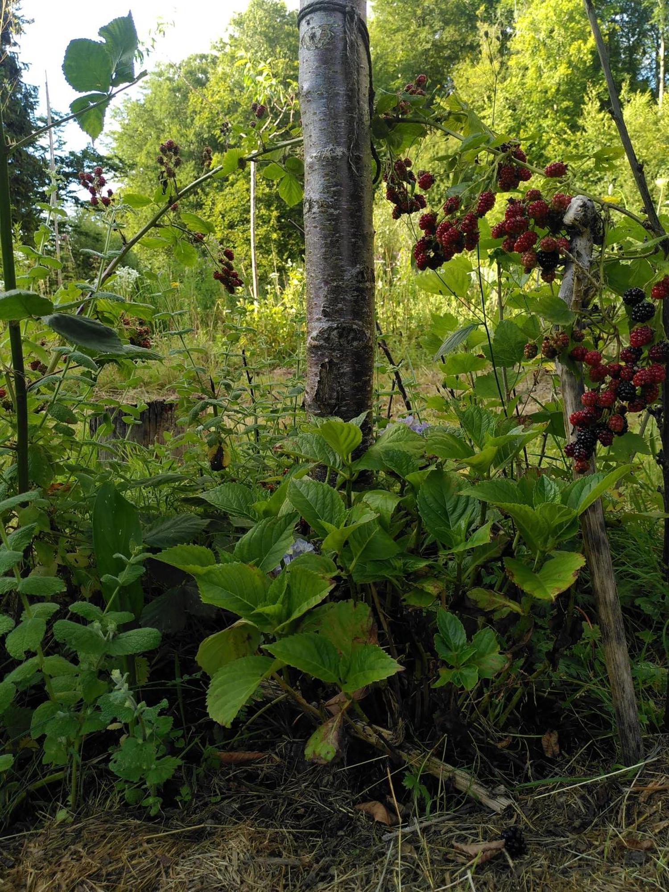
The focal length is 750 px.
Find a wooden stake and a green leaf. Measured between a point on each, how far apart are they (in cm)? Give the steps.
Wooden stake: pixel (596, 512), depth ≈ 89.3 cm
Green leaf: pixel (116, 541), depth ≈ 92.1 cm
Offset in the image plane ≈ 57.8 cm
Depth offset = 92.1 - 89.3 = 2.8 cm
Straight-line distance = √(offset in the image plane² + depth offset²) = √(57.8² + 2.8²) = 57.9 cm
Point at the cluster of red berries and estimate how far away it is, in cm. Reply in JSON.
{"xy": [450, 231], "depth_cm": 101.4}
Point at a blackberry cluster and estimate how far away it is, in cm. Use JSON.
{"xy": [530, 232], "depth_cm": 91.6}
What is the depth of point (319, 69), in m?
1.085
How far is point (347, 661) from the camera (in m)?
0.777
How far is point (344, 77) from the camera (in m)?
1.086
